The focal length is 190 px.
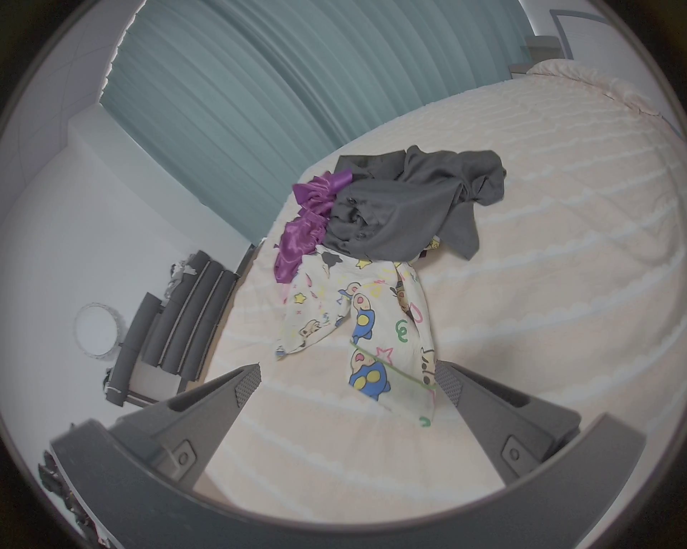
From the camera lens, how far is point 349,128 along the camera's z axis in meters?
1.106

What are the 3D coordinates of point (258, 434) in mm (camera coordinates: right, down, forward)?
(-133, 250, 218)

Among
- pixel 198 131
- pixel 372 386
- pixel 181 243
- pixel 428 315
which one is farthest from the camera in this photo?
pixel 181 243

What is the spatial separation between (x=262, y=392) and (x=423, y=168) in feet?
1.495

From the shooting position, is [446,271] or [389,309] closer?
[389,309]

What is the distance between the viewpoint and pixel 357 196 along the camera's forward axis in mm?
239

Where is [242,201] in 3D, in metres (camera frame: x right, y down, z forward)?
(-1.042, -0.758, 1.689)

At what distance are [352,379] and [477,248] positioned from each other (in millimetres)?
208

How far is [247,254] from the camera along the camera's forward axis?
6.843 ft

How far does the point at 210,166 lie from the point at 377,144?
5.397 feet

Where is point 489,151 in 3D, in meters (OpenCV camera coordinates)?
(0.234, -0.198, 0.212)

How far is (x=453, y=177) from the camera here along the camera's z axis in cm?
21.2

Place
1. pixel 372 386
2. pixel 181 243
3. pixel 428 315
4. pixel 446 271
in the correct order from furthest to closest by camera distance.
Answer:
pixel 181 243
pixel 446 271
pixel 428 315
pixel 372 386

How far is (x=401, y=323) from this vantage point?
18.4cm

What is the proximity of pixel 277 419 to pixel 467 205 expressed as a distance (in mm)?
382

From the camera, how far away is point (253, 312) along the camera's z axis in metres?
0.435

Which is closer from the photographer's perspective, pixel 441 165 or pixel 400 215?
pixel 400 215

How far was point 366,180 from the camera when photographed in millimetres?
263

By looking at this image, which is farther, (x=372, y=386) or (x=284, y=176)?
(x=284, y=176)

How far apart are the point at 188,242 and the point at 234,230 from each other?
1.835 feet

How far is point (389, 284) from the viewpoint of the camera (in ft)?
0.676

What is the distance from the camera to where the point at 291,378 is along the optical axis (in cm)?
25.3

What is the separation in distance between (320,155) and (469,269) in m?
1.485
